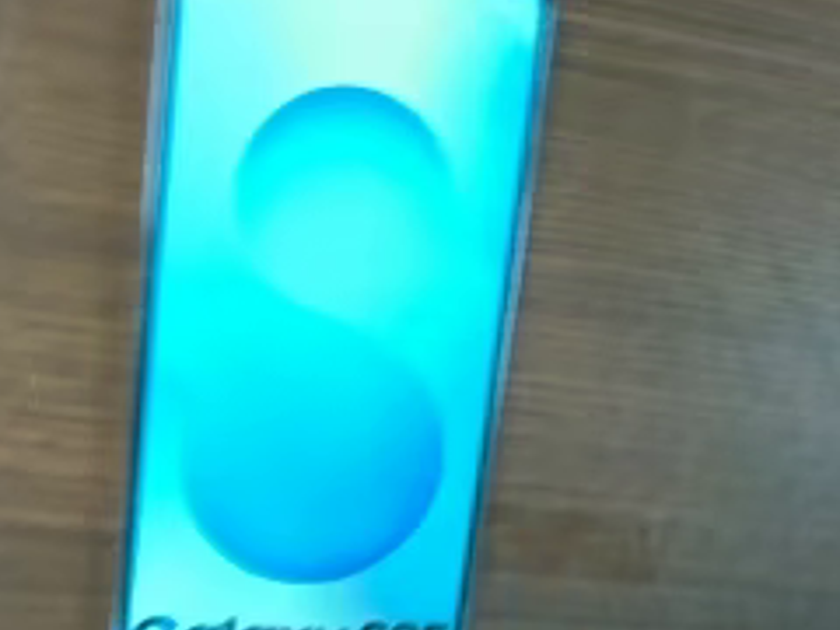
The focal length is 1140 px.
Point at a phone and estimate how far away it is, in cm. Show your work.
Pixel: (351, 47)
Endpoints: (145, 302), (504, 334)
Apparent size = √((504 − 145)² + (334 − 302)²) = 360 px
Actual size ≈ 6.9 cm
Depth = focal length × actual size / apparent size = 1140 × 6.9 / 360 = 21.9 cm
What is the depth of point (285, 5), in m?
0.20
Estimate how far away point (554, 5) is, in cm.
21.4
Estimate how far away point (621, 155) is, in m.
0.23
